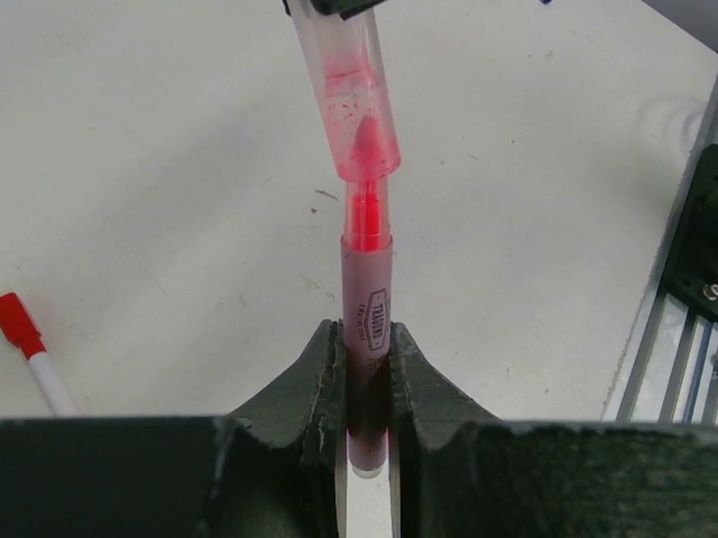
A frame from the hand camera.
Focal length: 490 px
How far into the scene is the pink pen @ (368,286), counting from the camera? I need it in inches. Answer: Around 4.2 in
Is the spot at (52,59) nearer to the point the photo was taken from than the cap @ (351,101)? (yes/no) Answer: No
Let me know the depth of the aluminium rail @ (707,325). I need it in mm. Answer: Around 374 mm
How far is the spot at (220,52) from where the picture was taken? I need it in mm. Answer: Around 359 mm
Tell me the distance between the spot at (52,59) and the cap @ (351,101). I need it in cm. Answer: Around 32.4 cm
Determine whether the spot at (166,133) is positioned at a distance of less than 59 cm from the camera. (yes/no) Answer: Yes
